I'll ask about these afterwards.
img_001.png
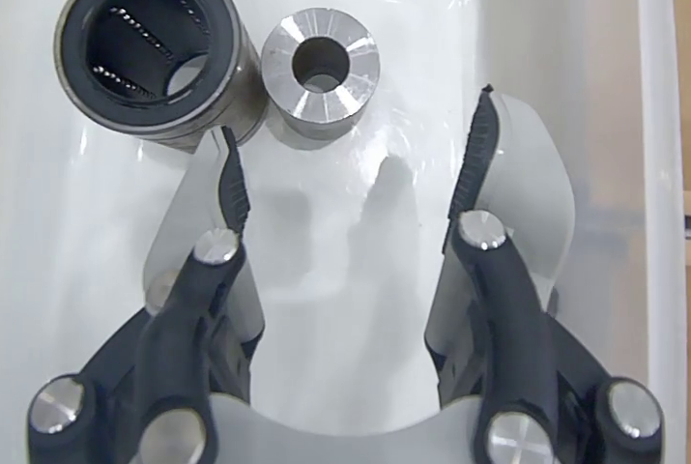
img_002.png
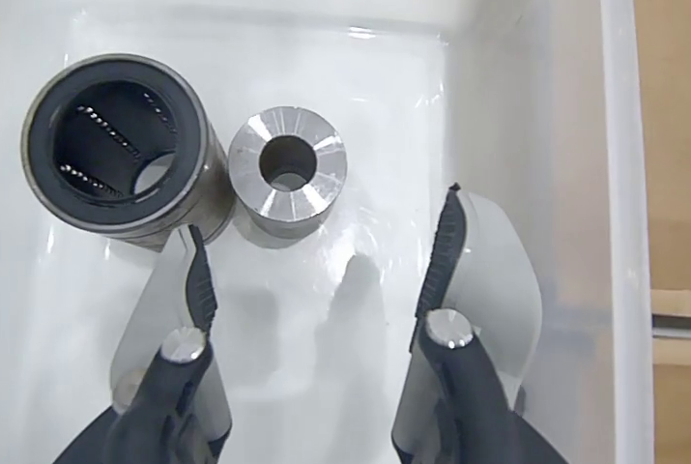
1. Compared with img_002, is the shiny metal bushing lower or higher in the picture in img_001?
Higher
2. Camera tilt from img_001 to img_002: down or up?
Up
